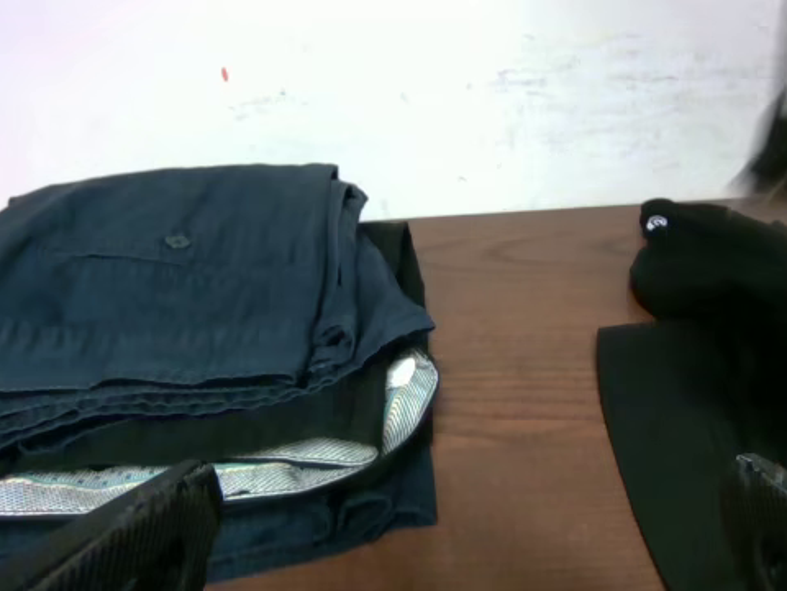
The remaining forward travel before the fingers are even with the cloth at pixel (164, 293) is 19.4 cm.
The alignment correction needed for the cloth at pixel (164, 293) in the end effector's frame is 17.1 cm to the left and 5.6 cm down.
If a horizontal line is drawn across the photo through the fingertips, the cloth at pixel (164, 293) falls above it.
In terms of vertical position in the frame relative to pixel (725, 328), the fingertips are further down.
